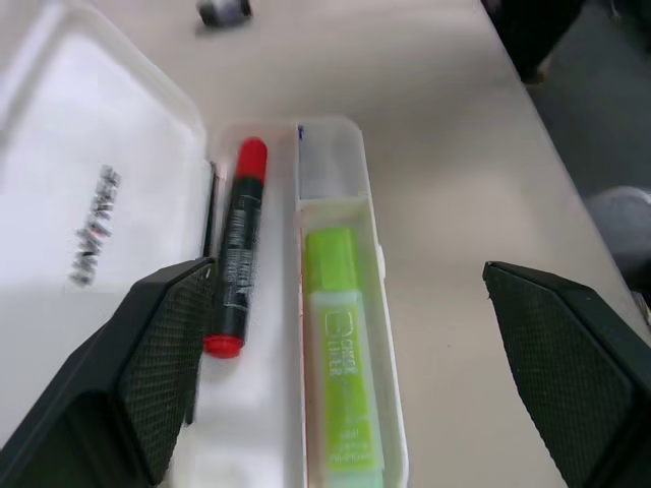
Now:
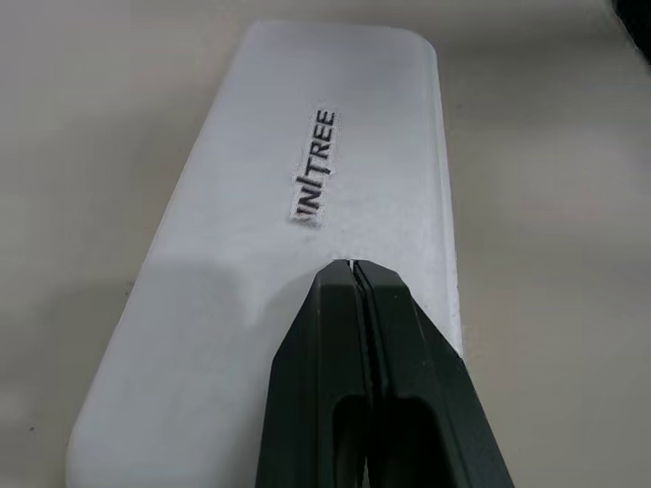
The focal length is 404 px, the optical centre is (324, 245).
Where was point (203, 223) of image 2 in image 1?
hidden
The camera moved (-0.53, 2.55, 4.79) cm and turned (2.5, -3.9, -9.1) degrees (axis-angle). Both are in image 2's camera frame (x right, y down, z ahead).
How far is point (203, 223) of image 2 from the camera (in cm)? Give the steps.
Same point in image 1: hidden, so can't triangulate
Depth by eye ≈ 11.0 cm
